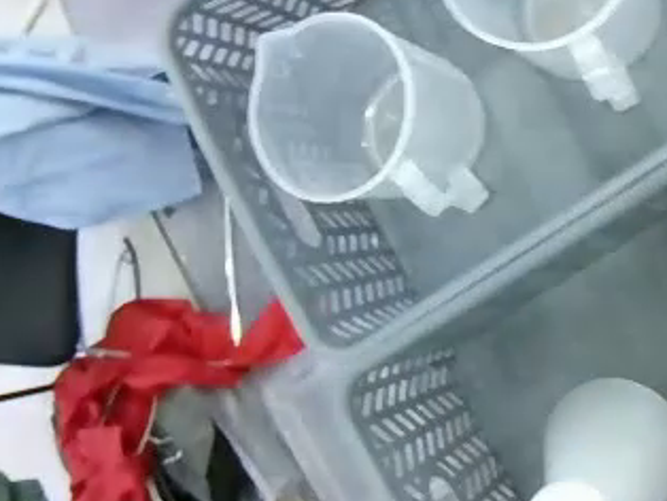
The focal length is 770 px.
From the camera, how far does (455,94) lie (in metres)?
0.411

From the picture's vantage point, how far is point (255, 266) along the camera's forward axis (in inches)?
66.15

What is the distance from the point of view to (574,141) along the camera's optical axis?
1.409 ft

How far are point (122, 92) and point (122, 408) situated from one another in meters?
0.637

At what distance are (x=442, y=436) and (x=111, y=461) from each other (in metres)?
1.257

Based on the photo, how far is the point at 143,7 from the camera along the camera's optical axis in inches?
73.22

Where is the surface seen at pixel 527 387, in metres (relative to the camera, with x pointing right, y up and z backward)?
(0.116, -0.082, -0.448)

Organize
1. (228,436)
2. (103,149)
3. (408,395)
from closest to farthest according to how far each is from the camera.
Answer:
(408,395), (103,149), (228,436)

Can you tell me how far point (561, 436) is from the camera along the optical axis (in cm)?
37.8

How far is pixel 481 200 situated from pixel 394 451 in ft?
0.520

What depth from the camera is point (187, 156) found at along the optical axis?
1591 millimetres

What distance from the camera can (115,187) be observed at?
1.439 metres

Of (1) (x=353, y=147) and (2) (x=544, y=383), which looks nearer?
(2) (x=544, y=383)

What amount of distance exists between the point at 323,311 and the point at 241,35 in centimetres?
18.5

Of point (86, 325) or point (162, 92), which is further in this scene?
point (86, 325)

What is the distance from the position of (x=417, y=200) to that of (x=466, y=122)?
7.7cm

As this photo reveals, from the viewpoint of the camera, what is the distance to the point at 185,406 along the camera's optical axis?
1559 millimetres

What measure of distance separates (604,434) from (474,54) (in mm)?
242

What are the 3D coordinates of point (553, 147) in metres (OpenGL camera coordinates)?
(0.127, 0.061, -0.436)

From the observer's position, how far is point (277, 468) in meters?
1.583

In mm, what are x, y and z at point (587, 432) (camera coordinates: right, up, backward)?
(126, -91, -364)

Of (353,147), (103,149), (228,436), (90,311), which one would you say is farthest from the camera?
(90,311)

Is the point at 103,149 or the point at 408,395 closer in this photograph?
the point at 408,395
